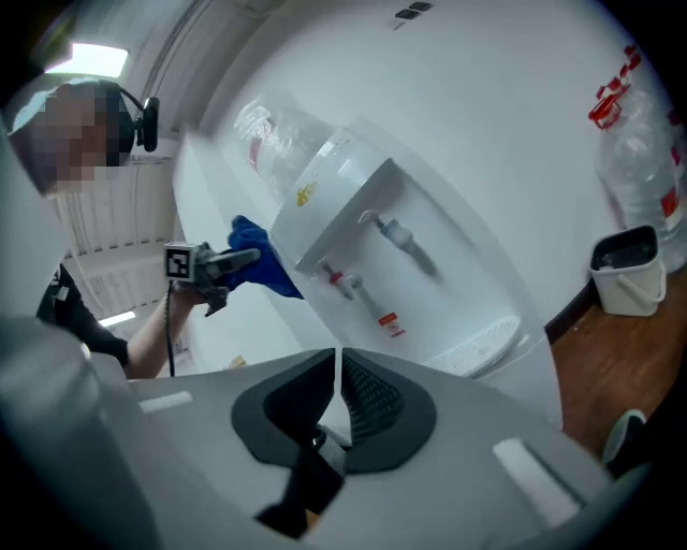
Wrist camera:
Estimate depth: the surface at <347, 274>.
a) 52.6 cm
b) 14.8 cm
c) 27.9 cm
c
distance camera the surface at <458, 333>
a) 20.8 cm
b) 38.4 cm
a
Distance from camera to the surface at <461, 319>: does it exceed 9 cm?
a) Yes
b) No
a
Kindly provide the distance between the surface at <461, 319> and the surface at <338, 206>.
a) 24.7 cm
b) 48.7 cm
a
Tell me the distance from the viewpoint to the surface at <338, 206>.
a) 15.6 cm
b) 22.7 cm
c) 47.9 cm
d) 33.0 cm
b
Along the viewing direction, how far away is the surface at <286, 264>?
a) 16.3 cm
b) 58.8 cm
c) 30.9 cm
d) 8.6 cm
c
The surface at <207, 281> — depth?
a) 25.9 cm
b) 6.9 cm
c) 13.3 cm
a
